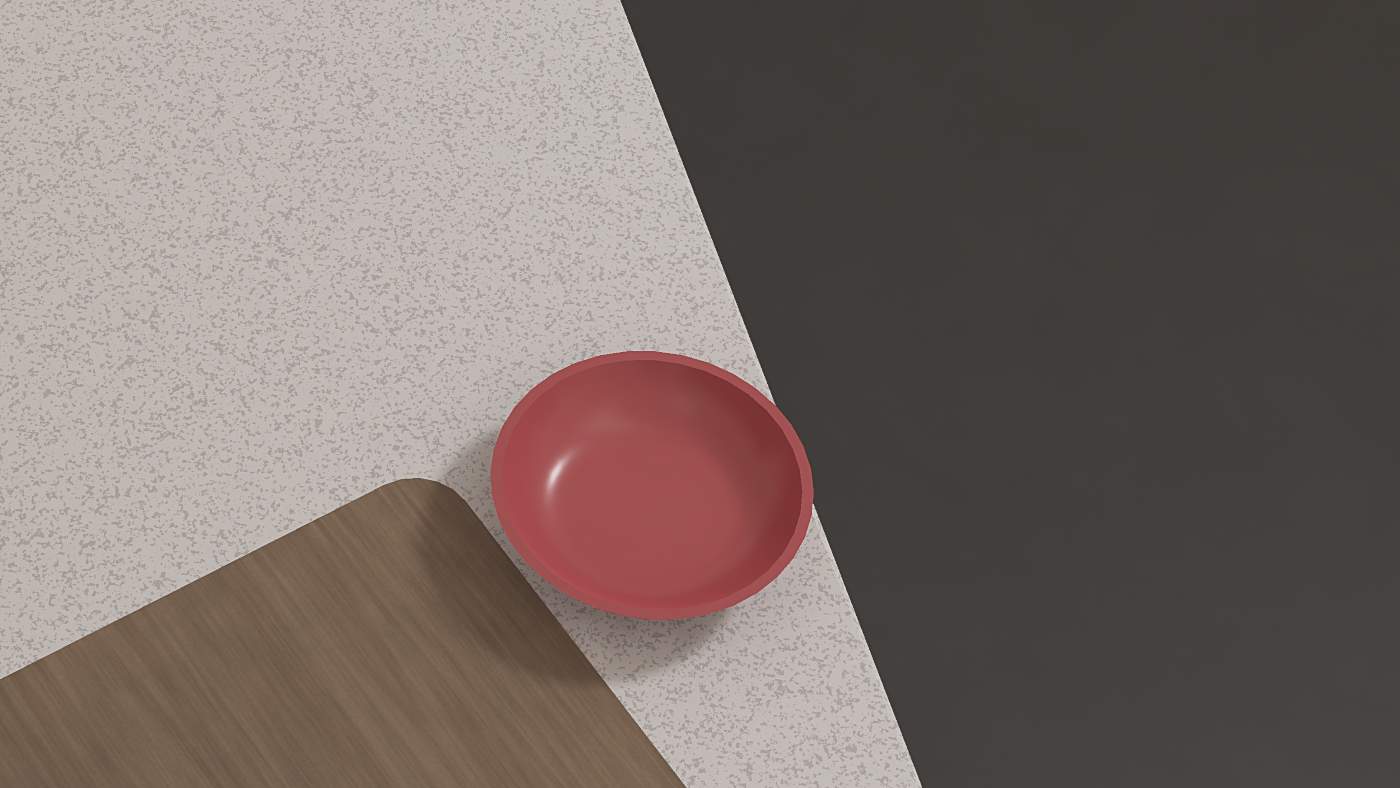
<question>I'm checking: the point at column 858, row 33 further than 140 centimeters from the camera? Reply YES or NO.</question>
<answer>YES</answer>
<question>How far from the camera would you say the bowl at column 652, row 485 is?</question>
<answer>approx. 95.6 centimeters</answer>
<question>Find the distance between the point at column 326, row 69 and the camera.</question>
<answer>approx. 103.2 centimeters</answer>
